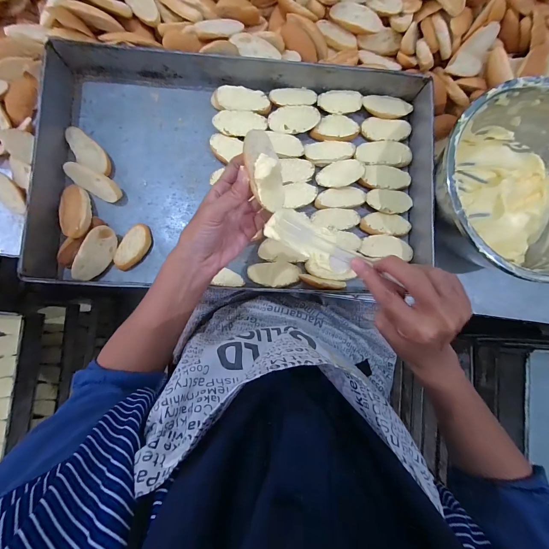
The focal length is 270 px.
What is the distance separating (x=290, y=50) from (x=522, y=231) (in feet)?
1.65

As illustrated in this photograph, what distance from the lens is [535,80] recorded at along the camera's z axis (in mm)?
386

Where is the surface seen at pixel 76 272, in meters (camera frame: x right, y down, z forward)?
(-0.305, -0.004, 0.416)

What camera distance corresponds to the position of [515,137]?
0.47 metres

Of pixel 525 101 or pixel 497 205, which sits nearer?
pixel 525 101

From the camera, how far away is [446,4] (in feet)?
1.43

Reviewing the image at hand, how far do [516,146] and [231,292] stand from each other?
56.9 centimetres

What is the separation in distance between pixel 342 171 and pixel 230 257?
0.27 metres

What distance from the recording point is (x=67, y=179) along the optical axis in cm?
44.0

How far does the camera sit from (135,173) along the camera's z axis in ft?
1.50

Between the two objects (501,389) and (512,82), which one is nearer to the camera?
(512,82)

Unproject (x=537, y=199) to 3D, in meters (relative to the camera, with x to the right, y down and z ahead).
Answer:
(0.467, -0.133, 0.479)

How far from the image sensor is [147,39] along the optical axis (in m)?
0.43

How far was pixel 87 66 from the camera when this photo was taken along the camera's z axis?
431mm

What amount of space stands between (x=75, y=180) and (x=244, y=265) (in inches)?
11.90

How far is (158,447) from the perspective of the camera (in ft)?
0.60

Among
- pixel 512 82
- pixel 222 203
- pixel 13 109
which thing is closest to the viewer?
pixel 222 203

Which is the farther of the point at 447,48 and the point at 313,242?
the point at 447,48

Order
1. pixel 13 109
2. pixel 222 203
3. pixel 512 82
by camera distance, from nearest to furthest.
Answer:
1. pixel 222 203
2. pixel 512 82
3. pixel 13 109

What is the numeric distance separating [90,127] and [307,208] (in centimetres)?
39.1

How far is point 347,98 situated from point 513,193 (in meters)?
0.34

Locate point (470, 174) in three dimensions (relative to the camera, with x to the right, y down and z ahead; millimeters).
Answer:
(355, -181, 488)

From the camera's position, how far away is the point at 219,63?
43.3 cm
